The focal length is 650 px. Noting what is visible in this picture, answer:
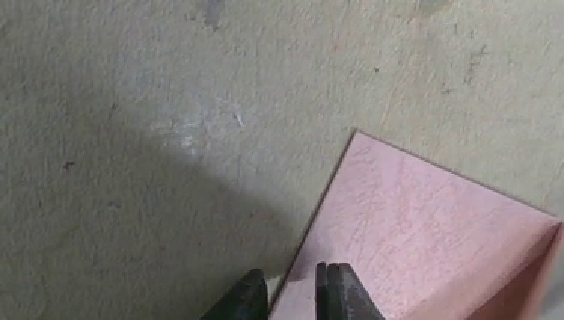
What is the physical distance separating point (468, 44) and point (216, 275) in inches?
3.33

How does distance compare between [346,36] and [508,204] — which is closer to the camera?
[346,36]

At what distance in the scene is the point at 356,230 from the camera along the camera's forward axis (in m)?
0.16

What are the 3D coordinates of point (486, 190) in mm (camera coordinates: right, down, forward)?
(61, 9, 190)

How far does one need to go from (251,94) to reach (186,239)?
3.3 centimetres

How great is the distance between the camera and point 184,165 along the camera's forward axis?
128 millimetres

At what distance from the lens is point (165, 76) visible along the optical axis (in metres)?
0.12

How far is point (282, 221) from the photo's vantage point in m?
0.15

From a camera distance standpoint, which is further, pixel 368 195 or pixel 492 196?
pixel 492 196

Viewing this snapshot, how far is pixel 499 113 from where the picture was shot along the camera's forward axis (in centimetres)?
18.1

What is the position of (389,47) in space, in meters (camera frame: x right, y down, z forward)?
(0.025, -0.026, 0.148)

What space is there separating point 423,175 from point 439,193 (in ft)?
0.03

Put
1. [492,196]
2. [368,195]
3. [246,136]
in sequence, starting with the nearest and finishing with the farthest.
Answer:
[246,136], [368,195], [492,196]

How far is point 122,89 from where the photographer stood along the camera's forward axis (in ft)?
0.38

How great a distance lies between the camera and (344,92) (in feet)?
0.47

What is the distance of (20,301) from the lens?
11.9 centimetres

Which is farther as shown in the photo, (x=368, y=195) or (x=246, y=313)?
(x=368, y=195)

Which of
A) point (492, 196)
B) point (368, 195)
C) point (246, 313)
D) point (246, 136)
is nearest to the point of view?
point (246, 313)

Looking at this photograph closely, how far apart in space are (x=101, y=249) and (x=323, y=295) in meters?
0.04

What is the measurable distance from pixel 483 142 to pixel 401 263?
1.64 inches

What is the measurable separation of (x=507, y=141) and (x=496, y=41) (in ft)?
0.11

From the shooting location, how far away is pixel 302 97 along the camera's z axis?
0.14 m

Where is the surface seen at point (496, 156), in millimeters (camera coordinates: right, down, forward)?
(64, -1, 187)
